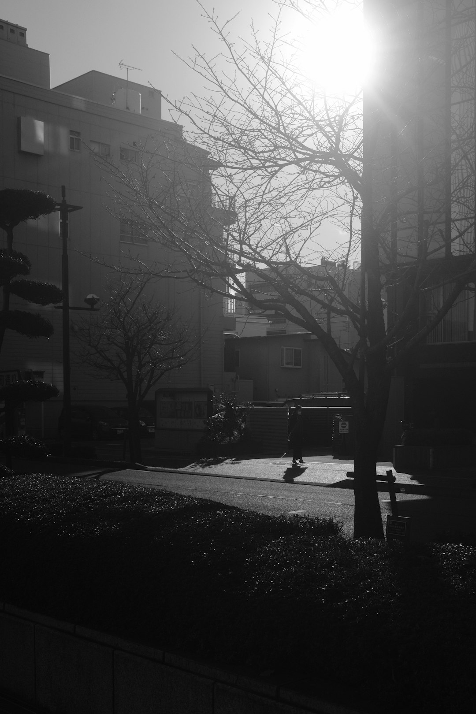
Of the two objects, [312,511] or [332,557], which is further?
[312,511]

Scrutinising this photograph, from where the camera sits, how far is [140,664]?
167 inches

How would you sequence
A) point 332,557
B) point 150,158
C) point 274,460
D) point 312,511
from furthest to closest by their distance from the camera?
1. point 274,460
2. point 312,511
3. point 150,158
4. point 332,557

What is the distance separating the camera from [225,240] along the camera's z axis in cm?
754

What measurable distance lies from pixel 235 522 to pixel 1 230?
38.1 metres

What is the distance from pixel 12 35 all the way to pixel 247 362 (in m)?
28.0

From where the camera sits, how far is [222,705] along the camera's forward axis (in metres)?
3.78

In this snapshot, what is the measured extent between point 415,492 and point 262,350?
40.1 meters

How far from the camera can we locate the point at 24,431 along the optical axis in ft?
105

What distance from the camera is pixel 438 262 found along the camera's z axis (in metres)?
7.87

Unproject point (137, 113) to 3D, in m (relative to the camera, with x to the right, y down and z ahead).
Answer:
(-6.61, -16.05, 48.47)

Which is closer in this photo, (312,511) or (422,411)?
(312,511)

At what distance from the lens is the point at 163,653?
4.16 meters

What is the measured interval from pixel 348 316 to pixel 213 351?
43.3 m

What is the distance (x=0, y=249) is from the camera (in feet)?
70.9

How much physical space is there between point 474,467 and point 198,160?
634 inches

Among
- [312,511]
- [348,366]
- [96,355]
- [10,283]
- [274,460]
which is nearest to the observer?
[348,366]

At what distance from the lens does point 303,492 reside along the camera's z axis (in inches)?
663

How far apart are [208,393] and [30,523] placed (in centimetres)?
2318

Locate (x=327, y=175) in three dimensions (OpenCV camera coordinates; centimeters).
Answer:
(89, -181, 734)

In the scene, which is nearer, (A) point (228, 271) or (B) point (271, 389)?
(A) point (228, 271)

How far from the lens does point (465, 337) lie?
88.9ft

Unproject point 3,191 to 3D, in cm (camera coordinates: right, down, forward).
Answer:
(-617, -436, 1938)
